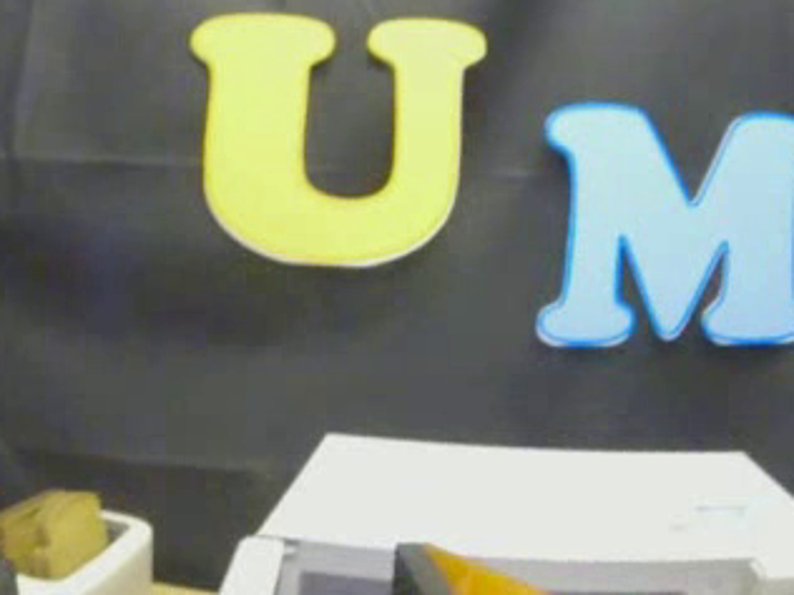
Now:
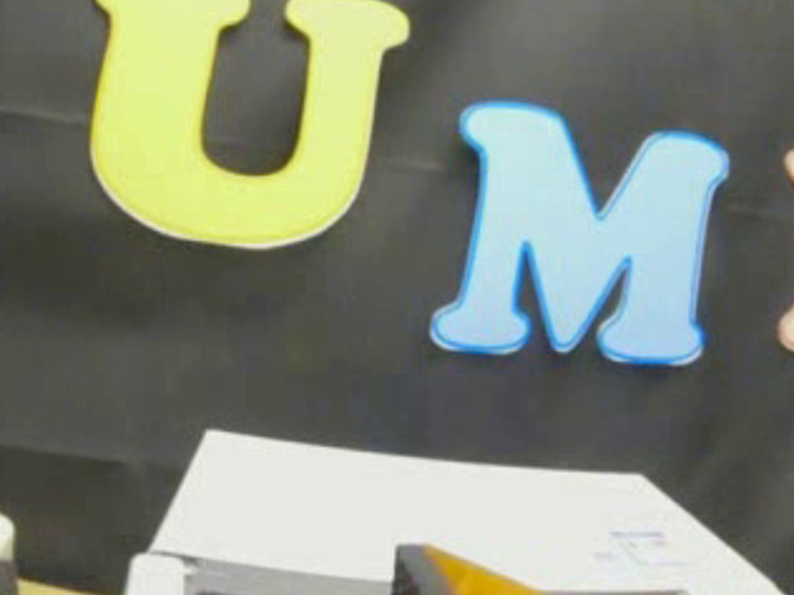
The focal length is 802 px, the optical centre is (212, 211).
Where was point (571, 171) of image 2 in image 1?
[659, 163]
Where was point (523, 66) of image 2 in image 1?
[602, 67]
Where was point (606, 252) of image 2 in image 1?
[702, 238]
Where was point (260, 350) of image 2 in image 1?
[378, 359]
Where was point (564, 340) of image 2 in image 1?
[669, 327]
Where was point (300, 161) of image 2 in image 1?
[397, 181]
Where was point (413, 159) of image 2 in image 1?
[506, 168]
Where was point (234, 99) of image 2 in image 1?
[330, 129]
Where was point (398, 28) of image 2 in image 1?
[475, 46]
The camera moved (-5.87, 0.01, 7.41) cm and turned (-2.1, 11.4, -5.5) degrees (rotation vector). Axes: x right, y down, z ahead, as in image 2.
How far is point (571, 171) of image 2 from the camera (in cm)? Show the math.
In image 1: (659, 163)
Lens distortion: too large to triangulate
Depth by eye ≈ 88.5 cm
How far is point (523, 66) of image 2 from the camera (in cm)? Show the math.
In image 1: (602, 67)
Lens distortion: too large to triangulate
Depth by eye ≈ 89.9 cm
